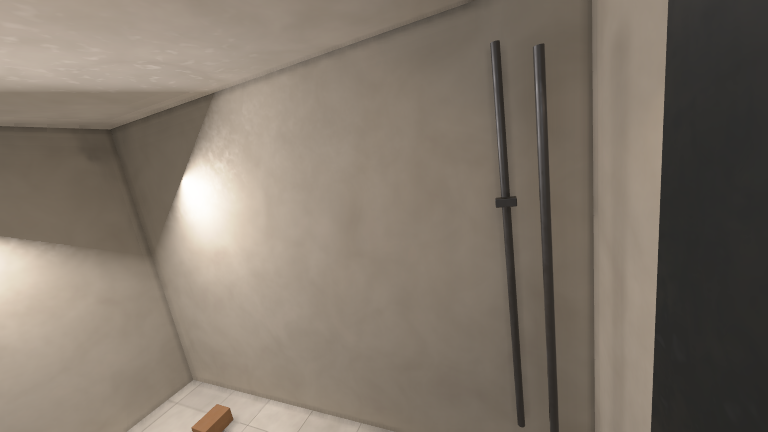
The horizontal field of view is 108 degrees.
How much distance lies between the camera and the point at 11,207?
188.6 centimetres

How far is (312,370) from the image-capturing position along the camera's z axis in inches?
85.36

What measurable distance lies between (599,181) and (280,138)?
1682mm

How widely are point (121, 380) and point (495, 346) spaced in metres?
3.008

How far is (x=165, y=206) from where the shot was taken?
2360mm

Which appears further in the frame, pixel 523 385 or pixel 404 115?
pixel 523 385

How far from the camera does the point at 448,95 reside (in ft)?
4.395

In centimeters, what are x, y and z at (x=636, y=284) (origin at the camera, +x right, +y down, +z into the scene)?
(78.0, 21.2, 86.5)

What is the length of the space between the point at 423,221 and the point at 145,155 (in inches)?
92.95

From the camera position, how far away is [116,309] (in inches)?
92.65

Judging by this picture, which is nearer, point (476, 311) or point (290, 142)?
point (476, 311)

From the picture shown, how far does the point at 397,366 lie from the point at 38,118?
2.864 m

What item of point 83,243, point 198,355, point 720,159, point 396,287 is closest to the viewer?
point 720,159

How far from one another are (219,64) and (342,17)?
0.730 meters

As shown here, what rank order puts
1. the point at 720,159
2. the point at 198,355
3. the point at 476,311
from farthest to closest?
the point at 198,355, the point at 476,311, the point at 720,159

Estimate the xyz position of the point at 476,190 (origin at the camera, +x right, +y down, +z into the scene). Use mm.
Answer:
(461, -127, 1396)

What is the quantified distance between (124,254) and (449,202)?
109.98 inches

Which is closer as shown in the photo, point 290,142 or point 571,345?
point 571,345

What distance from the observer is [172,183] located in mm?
2255

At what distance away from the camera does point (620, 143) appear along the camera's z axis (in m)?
0.909

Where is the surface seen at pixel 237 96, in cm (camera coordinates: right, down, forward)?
(-94.5, -77.1, 180.6)

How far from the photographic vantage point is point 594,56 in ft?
3.568

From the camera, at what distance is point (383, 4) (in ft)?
3.707
